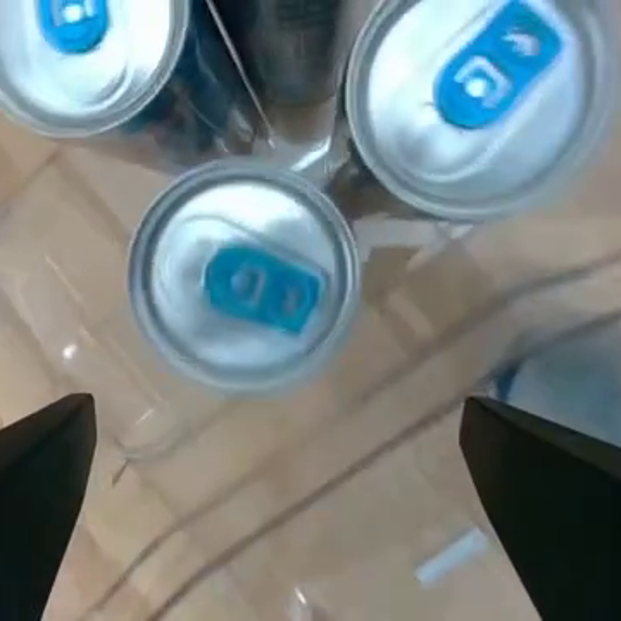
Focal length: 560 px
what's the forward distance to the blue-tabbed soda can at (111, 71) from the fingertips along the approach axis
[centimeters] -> The forward distance from the fingertips along the gripper's pointing direction to the blue-tabbed soda can at (111, 71) is 3.5 cm.
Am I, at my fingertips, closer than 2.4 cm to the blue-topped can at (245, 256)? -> nope
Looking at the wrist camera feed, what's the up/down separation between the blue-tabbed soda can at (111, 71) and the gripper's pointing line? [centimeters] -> Measured in the wrist cam image, the blue-tabbed soda can at (111, 71)'s vertical distance from the end effector's aim line is 6.2 cm up.
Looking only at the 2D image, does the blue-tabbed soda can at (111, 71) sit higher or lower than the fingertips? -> The blue-tabbed soda can at (111, 71) is higher in the 2D image.
